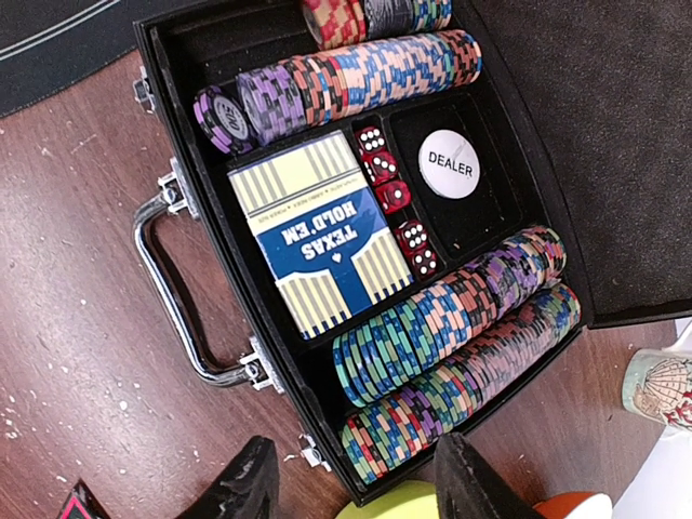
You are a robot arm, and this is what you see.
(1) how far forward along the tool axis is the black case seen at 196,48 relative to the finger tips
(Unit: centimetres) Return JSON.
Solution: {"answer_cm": 14.4}
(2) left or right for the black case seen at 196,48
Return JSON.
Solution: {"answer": "left"}
